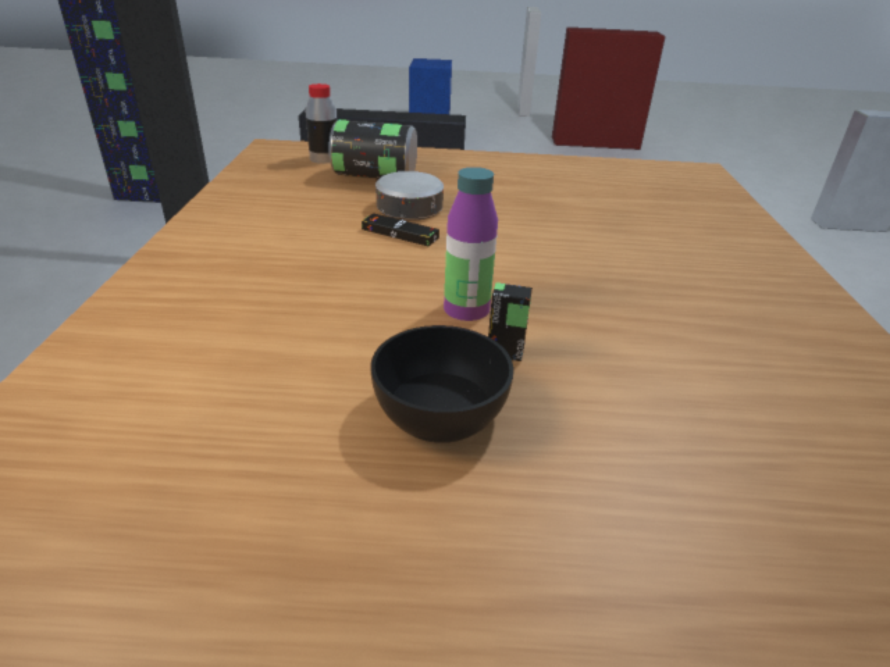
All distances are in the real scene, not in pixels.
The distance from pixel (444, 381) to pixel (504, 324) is 68 mm.
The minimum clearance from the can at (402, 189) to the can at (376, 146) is 26 mm.
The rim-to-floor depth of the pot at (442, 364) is 37 mm.
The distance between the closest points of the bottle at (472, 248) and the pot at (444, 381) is 74 mm.
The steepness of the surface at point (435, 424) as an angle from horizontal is 81°.
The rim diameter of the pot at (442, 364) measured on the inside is 96 mm.
